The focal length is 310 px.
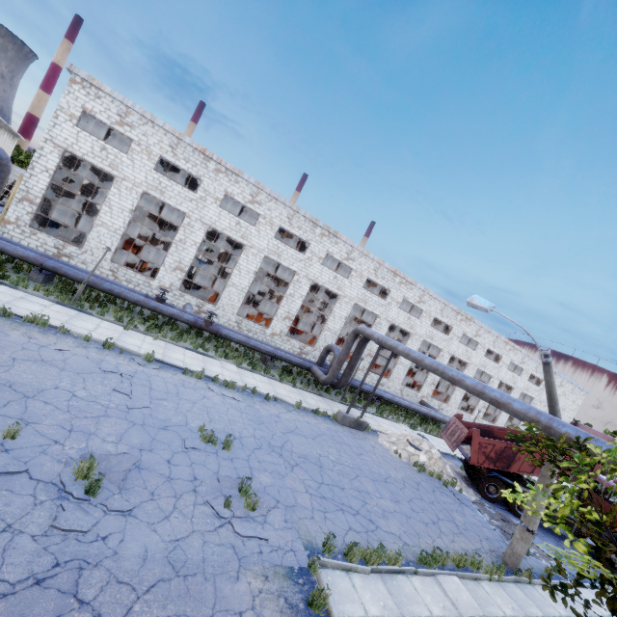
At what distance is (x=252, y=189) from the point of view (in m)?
22.4

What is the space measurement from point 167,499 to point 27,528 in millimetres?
2370

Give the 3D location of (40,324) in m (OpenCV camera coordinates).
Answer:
(-9.84, 0.59, 11.35)

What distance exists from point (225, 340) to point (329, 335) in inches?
368

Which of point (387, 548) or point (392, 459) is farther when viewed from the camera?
point (392, 459)

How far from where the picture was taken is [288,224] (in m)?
23.9

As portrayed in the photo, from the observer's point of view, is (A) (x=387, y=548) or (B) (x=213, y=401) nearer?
(A) (x=387, y=548)

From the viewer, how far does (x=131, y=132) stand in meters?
19.3

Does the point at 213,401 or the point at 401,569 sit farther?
the point at 213,401

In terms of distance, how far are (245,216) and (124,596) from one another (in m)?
35.2

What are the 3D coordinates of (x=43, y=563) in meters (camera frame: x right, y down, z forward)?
(-3.93, 3.78, 4.58)

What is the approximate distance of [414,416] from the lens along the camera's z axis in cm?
2725

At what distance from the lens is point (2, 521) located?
15.9 ft

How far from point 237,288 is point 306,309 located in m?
22.1

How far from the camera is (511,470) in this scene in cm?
1572

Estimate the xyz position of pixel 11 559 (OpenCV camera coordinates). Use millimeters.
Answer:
(-4282, 3616, 4441)

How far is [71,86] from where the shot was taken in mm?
17859

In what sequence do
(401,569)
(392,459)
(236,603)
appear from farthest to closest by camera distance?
(392,459) → (401,569) → (236,603)

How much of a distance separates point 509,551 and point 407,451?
239 inches

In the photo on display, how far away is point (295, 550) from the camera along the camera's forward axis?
703 centimetres

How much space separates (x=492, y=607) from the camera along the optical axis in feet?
27.3

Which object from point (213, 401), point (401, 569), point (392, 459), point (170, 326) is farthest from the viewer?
point (170, 326)

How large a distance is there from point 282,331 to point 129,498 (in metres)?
19.3
